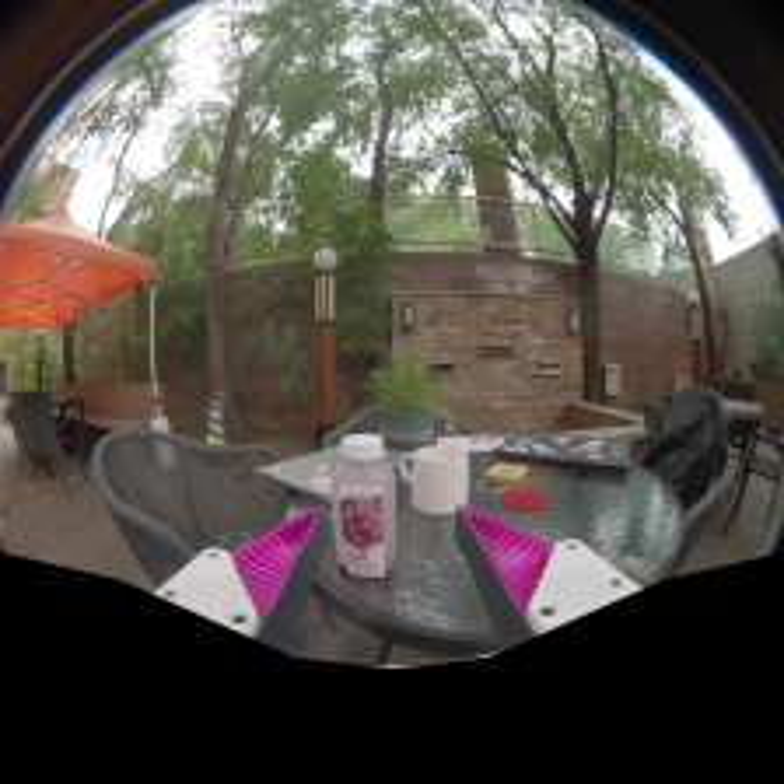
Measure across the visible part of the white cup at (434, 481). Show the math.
True size ~ 10.5 cm
Endpoints: (407, 481), (467, 481)
Apparent size = 467 - 407 = 60 px
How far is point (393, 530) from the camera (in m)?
0.345
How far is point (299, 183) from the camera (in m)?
3.080
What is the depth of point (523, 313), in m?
3.466
